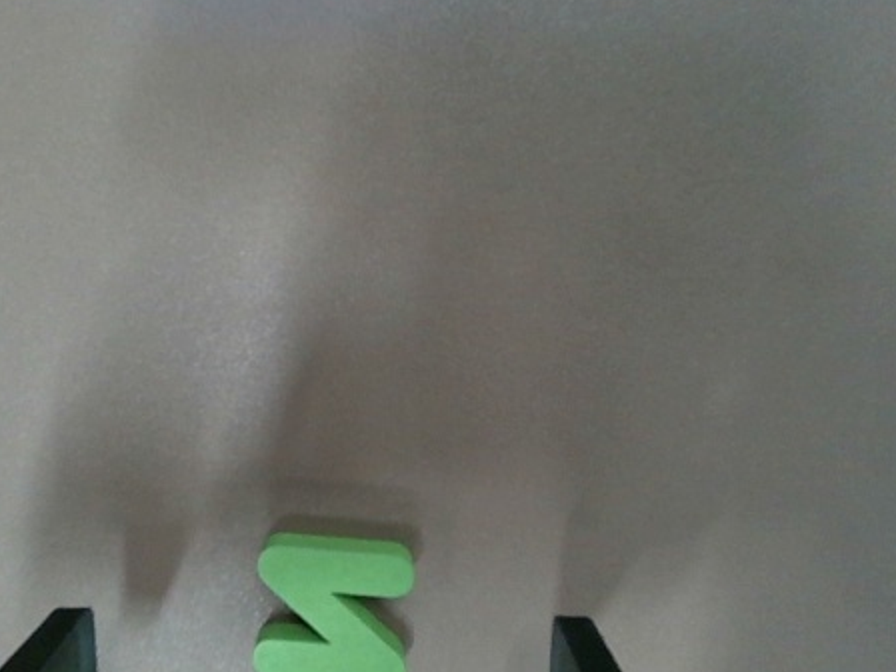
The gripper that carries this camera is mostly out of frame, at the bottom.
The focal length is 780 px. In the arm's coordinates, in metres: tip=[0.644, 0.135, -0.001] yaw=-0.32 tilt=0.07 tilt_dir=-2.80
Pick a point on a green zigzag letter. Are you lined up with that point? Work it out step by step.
Green zigzag letter: at (337, 611)
Spot straight below the gripper: (323, 653)
Offset right in the picture ≈ 0.003 m
Offset up in the picture ≈ 0.012 m
Picture right, in the arm's axes = (cos(yaw), sin(yaw)) = (cos(-0.32), sin(-0.32)) = (0.949, -0.315)
Picture up, in the arm's axes = (-sin(yaw), cos(yaw)) = (0.315, 0.949)
Move = offset right · picture right + offset up · picture up = 0.003 · (0.949, -0.315) + 0.012 · (0.315, 0.949) = (0.007, 0.010) m
Goal = tip + move = (0.644, 0.135) + (0.007, 0.010) = (0.651, 0.145) m
Length of the move = √(0.007² + 0.010²) = 0.012 m
Lined up (within 0.02 m)? 0.012 < 0.02, so yes
